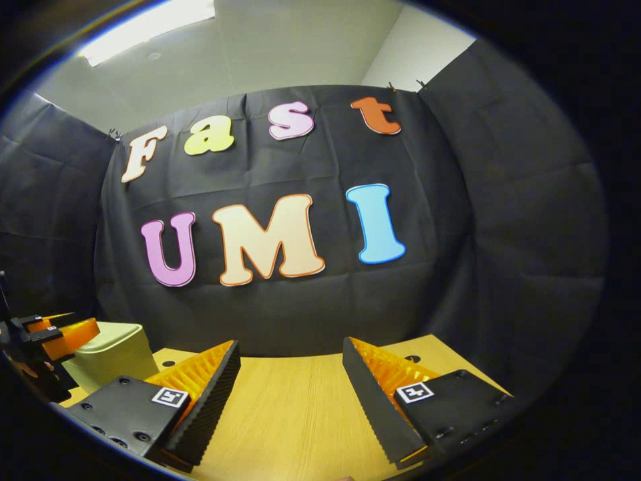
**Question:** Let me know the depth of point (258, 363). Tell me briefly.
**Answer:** I'd say 0.618 m.

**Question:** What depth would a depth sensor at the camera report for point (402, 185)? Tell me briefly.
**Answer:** Estimated at 0.764 m.

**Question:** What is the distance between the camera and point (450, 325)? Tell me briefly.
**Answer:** The depth is 0.703 m.

